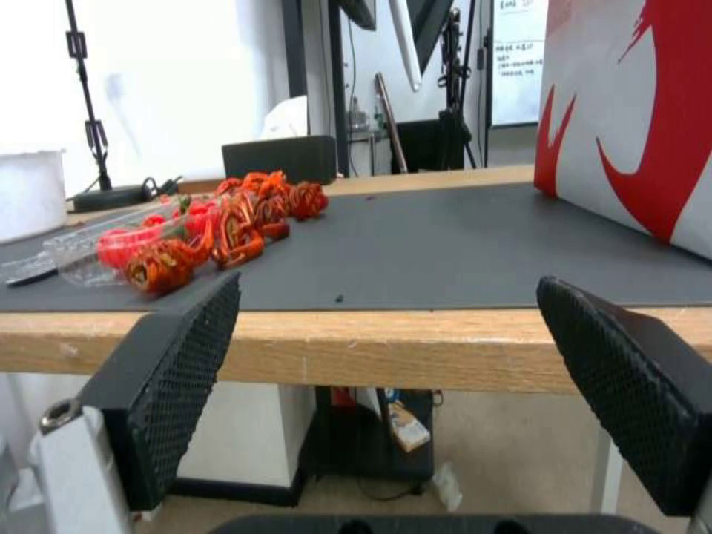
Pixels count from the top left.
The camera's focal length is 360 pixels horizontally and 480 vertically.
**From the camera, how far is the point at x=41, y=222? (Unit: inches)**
20.6 in

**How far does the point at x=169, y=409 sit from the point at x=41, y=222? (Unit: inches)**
24.1 in

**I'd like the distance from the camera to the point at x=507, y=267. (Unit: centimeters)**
25.3 cm

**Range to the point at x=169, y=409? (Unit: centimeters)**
8.1 cm

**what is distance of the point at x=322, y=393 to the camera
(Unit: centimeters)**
125.7 cm

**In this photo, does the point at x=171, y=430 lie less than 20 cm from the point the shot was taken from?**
Yes

